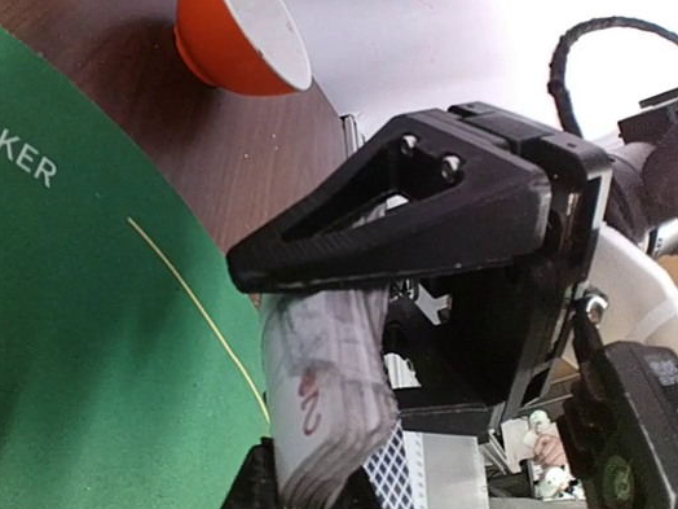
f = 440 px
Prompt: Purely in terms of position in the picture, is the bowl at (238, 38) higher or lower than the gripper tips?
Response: Higher

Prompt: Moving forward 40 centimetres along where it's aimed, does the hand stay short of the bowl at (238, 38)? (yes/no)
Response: No

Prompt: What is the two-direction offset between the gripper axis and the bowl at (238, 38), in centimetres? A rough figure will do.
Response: Left by 4 centimetres, up by 9 centimetres

